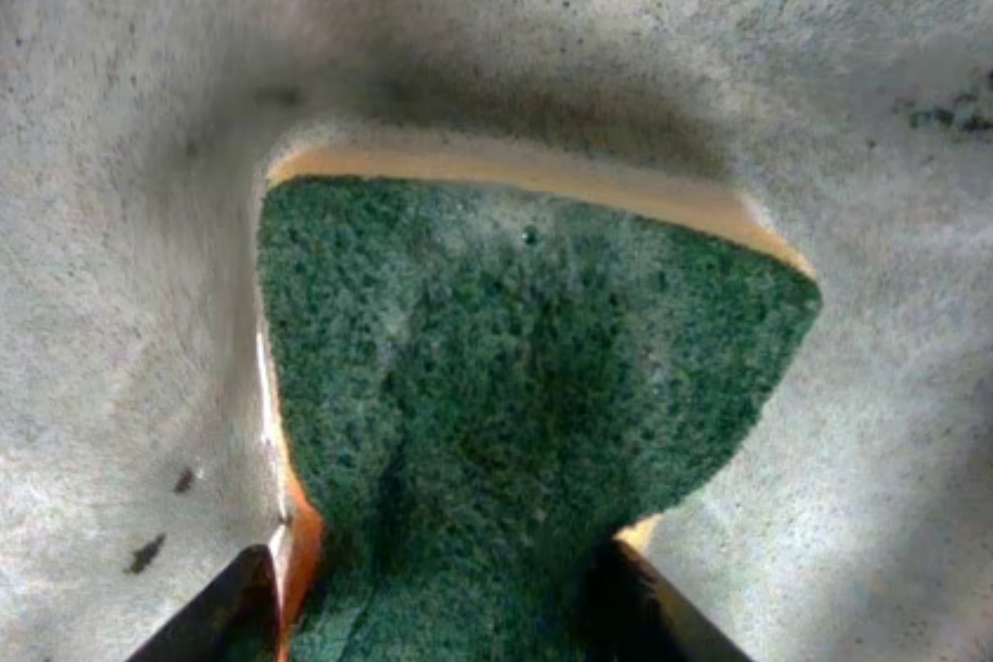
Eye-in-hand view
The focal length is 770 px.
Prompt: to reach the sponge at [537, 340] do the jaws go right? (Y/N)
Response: Y

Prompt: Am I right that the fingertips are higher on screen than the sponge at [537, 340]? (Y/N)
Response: N

